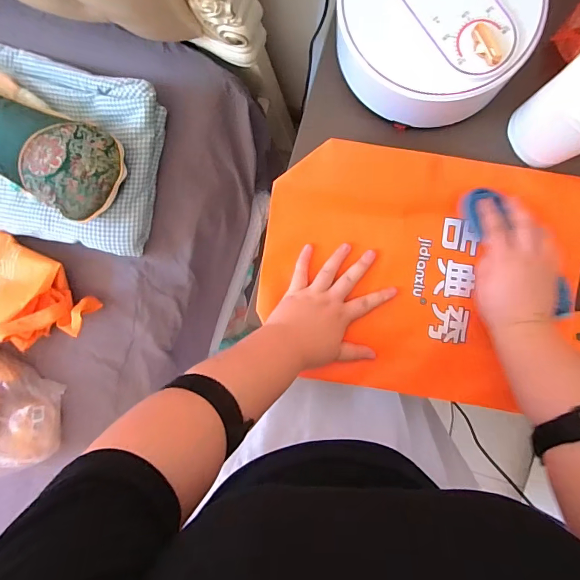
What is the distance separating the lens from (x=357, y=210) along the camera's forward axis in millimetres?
448

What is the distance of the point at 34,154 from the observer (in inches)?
23.03

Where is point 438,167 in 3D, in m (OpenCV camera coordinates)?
(0.170, -0.140, 0.419)

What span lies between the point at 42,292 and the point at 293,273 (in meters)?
0.470

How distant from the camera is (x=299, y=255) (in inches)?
18.05

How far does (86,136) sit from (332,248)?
16.27 inches

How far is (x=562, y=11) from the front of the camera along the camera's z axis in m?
0.414

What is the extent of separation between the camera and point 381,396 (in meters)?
0.659

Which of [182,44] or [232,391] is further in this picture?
[182,44]

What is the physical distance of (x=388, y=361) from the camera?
453 mm

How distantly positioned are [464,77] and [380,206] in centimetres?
15.9

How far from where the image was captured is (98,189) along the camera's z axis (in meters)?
0.599

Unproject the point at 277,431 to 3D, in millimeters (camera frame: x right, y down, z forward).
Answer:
(-14, 187, 547)

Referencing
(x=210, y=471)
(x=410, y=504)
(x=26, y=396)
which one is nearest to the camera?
(x=210, y=471)

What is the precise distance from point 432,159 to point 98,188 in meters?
0.481

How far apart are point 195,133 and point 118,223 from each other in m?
0.200

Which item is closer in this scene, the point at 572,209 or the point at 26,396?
the point at 572,209

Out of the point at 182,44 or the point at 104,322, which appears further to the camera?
the point at 104,322

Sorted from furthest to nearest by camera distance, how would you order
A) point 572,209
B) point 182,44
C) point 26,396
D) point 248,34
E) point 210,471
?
1. point 26,396
2. point 182,44
3. point 248,34
4. point 572,209
5. point 210,471

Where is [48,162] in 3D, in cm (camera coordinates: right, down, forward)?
(-34.8, -18.8, 58.6)

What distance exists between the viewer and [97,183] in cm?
59.5

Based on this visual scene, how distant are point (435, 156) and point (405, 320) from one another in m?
0.192

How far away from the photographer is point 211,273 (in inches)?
31.16
